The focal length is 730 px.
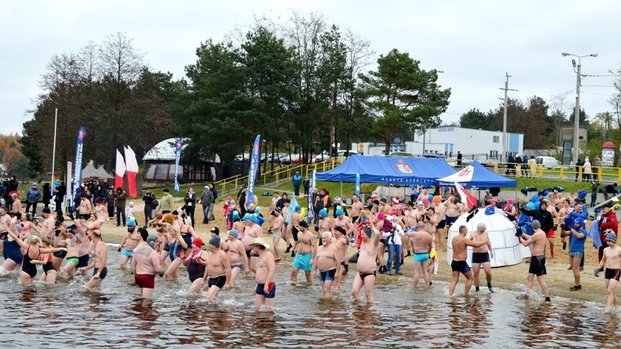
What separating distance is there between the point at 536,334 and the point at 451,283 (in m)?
4.54

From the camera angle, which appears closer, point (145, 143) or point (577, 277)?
point (577, 277)

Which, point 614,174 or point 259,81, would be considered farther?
point 259,81

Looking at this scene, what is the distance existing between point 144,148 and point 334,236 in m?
45.3

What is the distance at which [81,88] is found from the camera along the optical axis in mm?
59250

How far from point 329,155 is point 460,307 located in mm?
42570

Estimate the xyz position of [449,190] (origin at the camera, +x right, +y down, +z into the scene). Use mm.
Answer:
(6670, 770, 35062)

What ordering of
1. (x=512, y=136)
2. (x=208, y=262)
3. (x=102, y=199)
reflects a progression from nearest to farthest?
1. (x=208, y=262)
2. (x=102, y=199)
3. (x=512, y=136)

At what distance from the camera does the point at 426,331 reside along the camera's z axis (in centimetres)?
1195

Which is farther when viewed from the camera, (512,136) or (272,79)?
(512,136)

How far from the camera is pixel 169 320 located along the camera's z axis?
12469 mm

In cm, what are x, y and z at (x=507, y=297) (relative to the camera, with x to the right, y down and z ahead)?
(415, 259, 1535)

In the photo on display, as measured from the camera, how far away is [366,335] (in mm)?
11508

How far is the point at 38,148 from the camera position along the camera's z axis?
70.1 m

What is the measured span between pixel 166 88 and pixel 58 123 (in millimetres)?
22906

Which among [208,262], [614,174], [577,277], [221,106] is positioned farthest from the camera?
[221,106]

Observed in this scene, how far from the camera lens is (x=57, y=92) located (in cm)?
5847

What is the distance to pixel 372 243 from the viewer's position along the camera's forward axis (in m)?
13.6

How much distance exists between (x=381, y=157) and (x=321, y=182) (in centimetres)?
1139

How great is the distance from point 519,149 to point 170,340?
69191 millimetres

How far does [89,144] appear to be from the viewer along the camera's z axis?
58219 mm

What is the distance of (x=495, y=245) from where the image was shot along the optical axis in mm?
19109

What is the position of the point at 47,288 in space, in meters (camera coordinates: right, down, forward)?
(-5.55, 2.42, 15.42)
